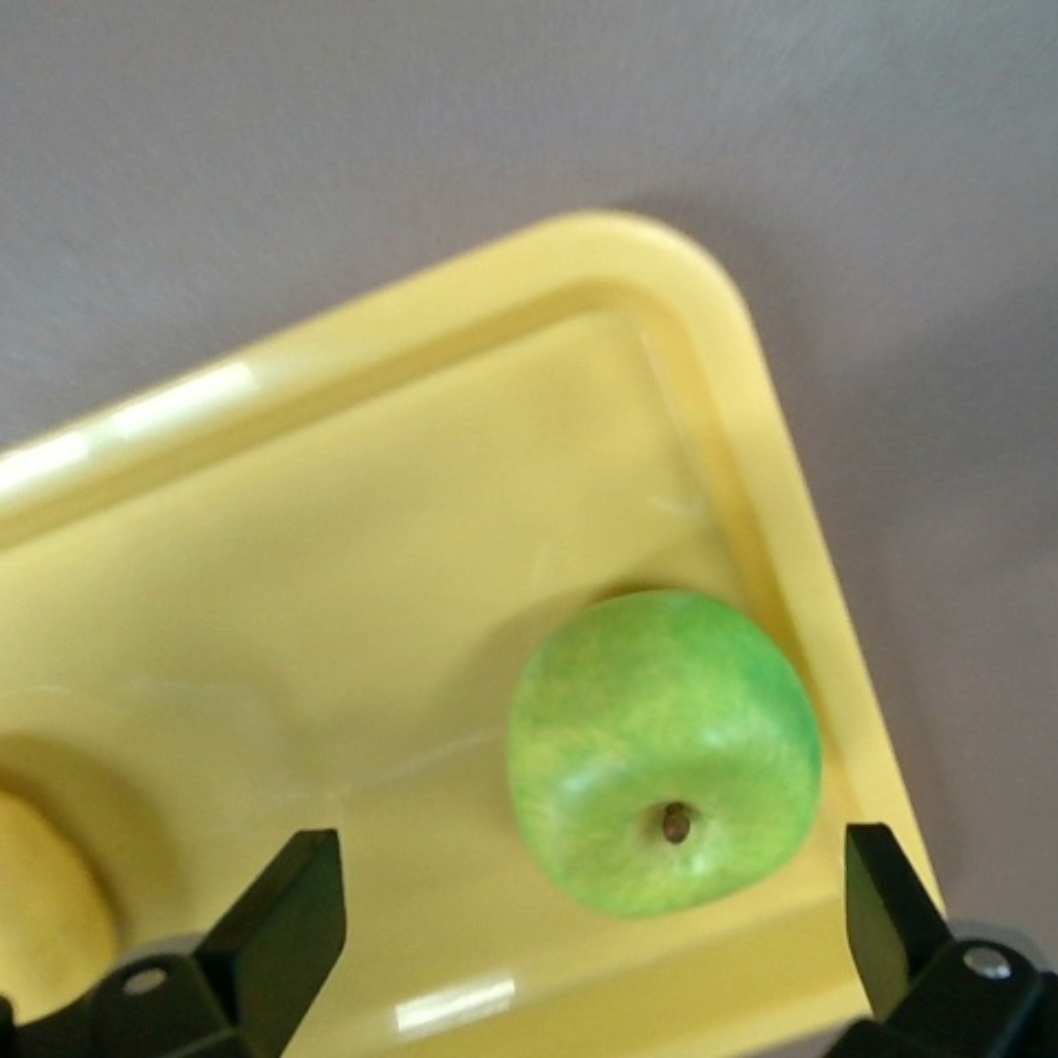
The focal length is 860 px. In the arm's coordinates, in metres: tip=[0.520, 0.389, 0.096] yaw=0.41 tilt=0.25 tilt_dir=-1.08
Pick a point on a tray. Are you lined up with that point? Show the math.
Tray: pixel (245, 605)
Where the gripper would land: (598, 754)
Error right in the picture: about -0.102 m
Error up in the picture: about 0.008 m
Picture right, in the arm's axes = (cos(yaw), sin(yaw)) = (cos(0.41), sin(0.41)) = (0.917, 0.399)
Picture up, in the arm's axes = (-sin(yaw), cos(yaw)) = (-0.399, 0.917)
Move = error right * picture right + error up * picture up = -0.102 * (0.917, 0.399) + 0.008 * (-0.399, 0.917) = (-0.097, -0.033) m
Target = tip + move = (0.520, 0.389) + (-0.097, -0.033) = (0.423, 0.356) m
Length of the move = sqrt((-0.097)^2 + (-0.033)^2) = 0.102 m
Lined up (within 0.02 m)? 0.102 >= 0.02, so no
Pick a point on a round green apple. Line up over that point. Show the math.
Round green apple: pixel (662, 726)
Where the gripper would land: (598, 754)
Error right in the picture: about 0.015 m
Error up in the picture: about 0.007 m
Picture right, in the arm's axes = (cos(yaw), sin(yaw)) = (cos(0.41), sin(0.41)) = (0.917, 0.399)
Picture up, in the arm's axes = (-sin(yaw), cos(yaw)) = (-0.399, 0.917)
Move = error right * picture right + error up * picture up = 0.015 * (0.917, 0.399) + 0.007 * (-0.399, 0.917) = (0.011, 0.012) m
Target = tip + move = (0.520, 0.389) + (0.011, 0.012) = (0.531, 0.401) m
Length of the move = sqrt(0.011^2 + 0.012^2) = 0.016 m
Lined up before the move (within 0.02 m)? 0.016 < 0.02, so yes
